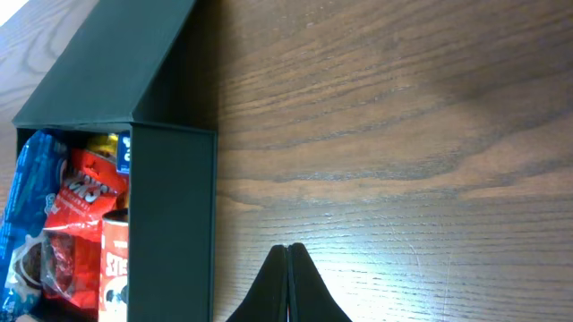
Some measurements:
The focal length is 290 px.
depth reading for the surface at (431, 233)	17.4 centimeters.
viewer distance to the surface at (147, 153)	20.2 centimeters.
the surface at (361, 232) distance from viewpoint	19.6 centimeters.
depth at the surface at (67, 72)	28.3 centimeters.
